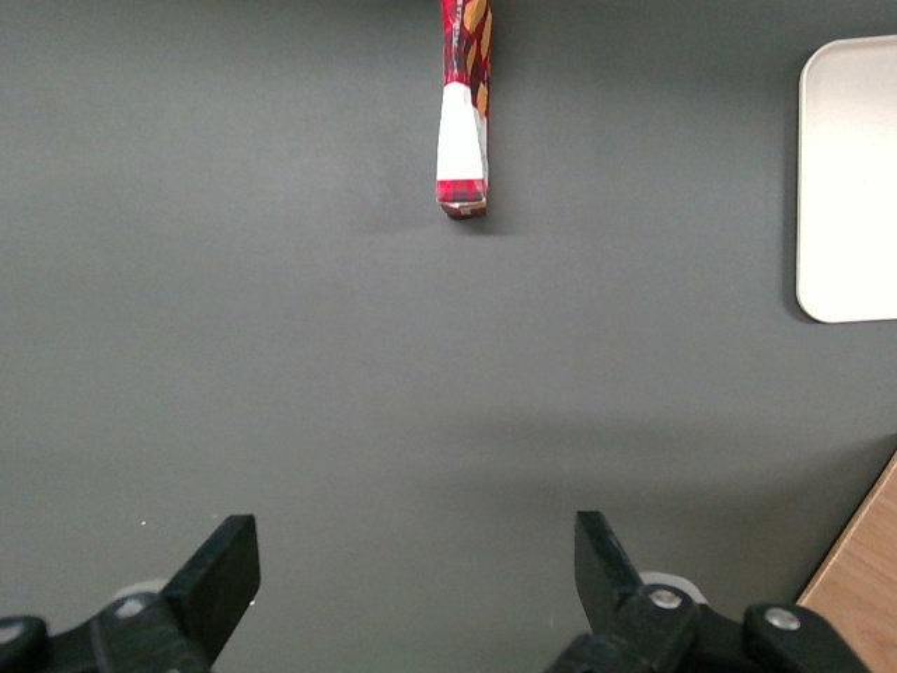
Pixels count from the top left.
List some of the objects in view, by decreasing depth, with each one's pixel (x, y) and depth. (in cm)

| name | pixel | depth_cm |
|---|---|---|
| white plastic tray | [847, 261] | 54.0 |
| brown wooden board | [854, 588] | 53.6 |

